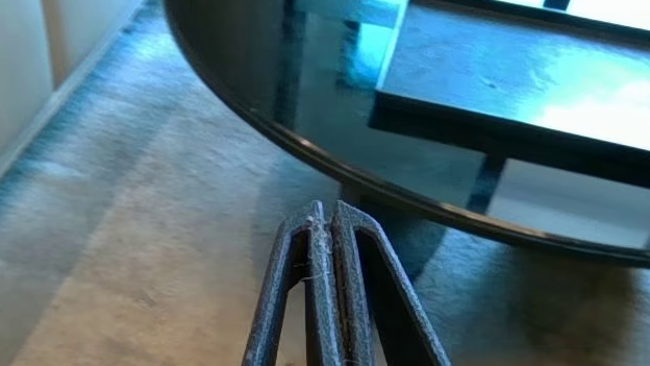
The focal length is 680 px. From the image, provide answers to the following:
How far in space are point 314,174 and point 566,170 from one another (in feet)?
2.153

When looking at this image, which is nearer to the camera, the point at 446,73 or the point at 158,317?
the point at 446,73

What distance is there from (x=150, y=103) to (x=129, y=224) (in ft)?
1.123

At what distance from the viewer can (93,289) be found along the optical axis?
100.0cm

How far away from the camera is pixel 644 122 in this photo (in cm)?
69.1

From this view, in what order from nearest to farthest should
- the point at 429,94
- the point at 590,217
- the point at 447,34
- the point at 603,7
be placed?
1. the point at 590,217
2. the point at 429,94
3. the point at 447,34
4. the point at 603,7

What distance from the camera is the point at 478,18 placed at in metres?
0.818

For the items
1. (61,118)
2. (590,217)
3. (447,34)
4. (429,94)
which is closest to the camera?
(590,217)

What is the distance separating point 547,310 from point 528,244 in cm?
56.0

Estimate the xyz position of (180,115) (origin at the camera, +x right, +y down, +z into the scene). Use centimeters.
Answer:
(-28.9, -12.9, 135.0)

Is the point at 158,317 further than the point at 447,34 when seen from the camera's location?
Yes

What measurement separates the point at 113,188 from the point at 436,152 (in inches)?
28.49

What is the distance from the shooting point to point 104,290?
39.45 inches

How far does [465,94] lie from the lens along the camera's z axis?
0.694m

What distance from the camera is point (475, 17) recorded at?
2.682ft

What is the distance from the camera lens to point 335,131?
634 mm

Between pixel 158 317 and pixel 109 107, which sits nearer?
pixel 158 317

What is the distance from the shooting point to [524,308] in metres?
1.069

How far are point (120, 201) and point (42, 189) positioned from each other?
144 mm

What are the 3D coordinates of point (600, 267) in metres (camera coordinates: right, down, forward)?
(0.447, 0.143, 1.148)

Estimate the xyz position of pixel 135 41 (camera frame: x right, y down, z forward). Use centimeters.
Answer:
(-42.5, -31.0, 153.4)

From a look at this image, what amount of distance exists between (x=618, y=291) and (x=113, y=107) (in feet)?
3.190

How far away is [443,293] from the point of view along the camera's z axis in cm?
107.3
